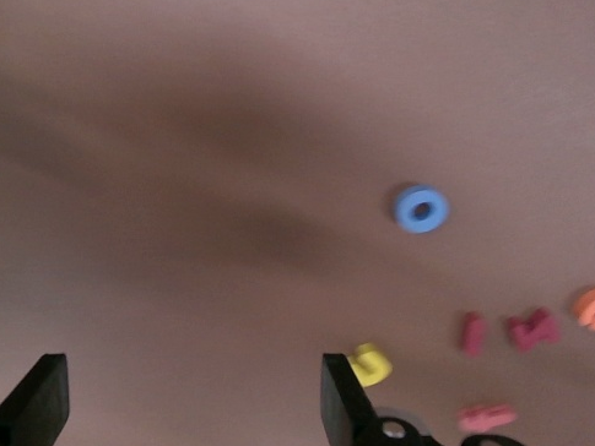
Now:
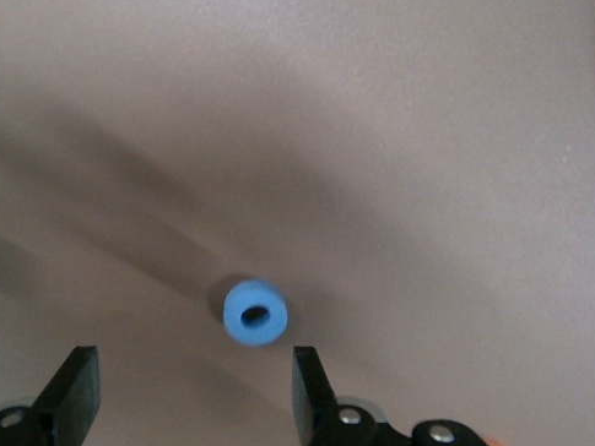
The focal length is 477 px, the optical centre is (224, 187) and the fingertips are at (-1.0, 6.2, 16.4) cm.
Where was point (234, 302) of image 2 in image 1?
[404, 201]
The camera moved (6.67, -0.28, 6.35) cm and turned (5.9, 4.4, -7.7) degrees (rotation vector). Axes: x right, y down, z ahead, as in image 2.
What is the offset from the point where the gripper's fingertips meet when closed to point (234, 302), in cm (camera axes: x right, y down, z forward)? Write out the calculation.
In image 1: (404, 201)
Lens distortion: small
With the camera's turn undone = (404, 201) rotated by (-5.9, -4.4, 7.7) degrees = (358, 271)
Disparity in x = 358 - 234 = 124 px
Pixels from centre = 358 - 224 = 134 px
Depth = (focal length · move right - pixels from centre · move ahead) / disparity = (477 · 6.67 - 134 · 6.35) / 124 = (3181.59 - 850.9) / 124 = 2330.69 / 124 = 18.8 cm
Right of the camera = (x - centre x) · depth / focal length = (234 - 224) · 18.8 / 477 = 0.4 cm
Down from the camera = (y - centre y) · depth / focal length = (302 - 187) · 18.8 / 477 = 4.5 cm
Offset = (right, down, depth) - fingertips = (0.4, 4.5, 18.8) - (-1.0, 6.2, 16.4) = (1.4, -1.7, 2.4) cm
If I closed now, would that point be between the fingertips? no
